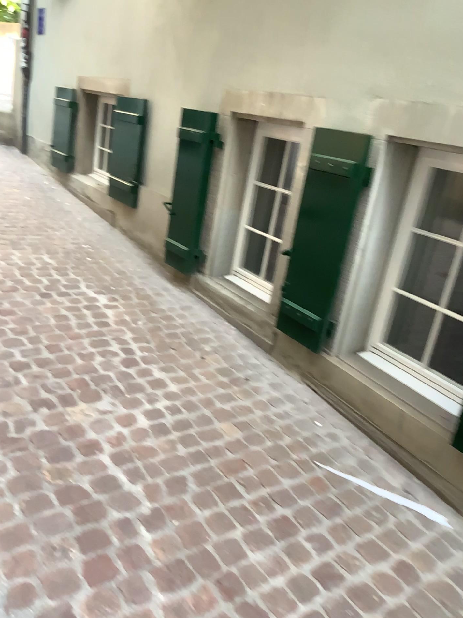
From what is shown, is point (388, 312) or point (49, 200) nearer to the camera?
point (388, 312)

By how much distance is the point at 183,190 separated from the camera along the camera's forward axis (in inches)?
134

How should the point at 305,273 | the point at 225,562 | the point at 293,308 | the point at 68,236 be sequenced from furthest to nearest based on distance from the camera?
the point at 68,236 > the point at 293,308 > the point at 305,273 > the point at 225,562

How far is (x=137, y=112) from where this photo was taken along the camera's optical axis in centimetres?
407

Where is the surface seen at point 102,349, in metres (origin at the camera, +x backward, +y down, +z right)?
(-2.61, 0.20, -0.64)

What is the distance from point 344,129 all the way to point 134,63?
259 centimetres

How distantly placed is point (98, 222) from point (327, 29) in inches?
111

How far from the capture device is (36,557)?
1457 mm

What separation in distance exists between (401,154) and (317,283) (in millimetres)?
690

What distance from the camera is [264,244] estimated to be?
3461 millimetres

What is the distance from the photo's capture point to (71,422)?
2023 mm

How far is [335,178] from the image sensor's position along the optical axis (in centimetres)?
239

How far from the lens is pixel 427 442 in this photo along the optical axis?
2.09 metres

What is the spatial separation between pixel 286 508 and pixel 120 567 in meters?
0.62

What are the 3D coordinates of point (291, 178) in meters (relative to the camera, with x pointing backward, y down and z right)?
(-3.43, -0.86, 0.39)

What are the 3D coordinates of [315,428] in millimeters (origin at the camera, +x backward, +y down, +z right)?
(-2338, 530, 375)

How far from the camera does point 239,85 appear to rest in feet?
10.2

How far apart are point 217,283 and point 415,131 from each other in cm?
169

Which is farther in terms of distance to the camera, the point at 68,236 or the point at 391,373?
the point at 68,236

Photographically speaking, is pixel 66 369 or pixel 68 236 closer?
pixel 66 369

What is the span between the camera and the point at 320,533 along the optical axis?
68.9 inches

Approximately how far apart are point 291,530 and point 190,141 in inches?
95.8

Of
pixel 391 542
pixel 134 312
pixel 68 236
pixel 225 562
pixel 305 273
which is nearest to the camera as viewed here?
pixel 225 562
